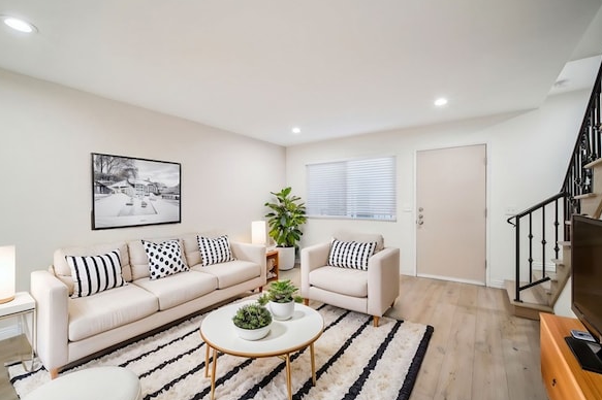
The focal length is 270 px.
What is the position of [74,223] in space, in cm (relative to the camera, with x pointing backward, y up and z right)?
(-269, -23, -230)

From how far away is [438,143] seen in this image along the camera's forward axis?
13.6ft

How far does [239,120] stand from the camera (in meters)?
3.77

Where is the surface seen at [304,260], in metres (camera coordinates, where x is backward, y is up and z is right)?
(-3.13, -0.69, 0.03)

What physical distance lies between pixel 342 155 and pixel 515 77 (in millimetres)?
2747

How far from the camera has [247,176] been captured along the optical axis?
187 inches

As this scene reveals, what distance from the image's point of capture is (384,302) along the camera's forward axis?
2733 mm

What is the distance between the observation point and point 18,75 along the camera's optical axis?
7.69ft

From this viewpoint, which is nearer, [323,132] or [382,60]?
[382,60]

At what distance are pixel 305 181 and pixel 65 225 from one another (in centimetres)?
378

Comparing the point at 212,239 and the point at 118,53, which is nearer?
the point at 118,53

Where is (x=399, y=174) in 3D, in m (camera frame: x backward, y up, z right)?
(-4.47, 0.42, 1.59)

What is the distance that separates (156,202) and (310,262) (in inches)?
81.1

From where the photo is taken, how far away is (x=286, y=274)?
461cm

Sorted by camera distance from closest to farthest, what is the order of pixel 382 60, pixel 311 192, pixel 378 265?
pixel 382 60 < pixel 378 265 < pixel 311 192

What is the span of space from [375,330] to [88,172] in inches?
130

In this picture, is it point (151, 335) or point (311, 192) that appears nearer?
point (151, 335)

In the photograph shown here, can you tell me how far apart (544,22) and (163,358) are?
359cm

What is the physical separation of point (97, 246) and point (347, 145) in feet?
13.0

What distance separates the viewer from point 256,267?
351 cm

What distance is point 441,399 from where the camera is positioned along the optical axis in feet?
5.75

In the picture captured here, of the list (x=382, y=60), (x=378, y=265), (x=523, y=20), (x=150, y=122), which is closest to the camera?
(x=523, y=20)

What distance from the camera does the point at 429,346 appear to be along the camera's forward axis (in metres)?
2.35
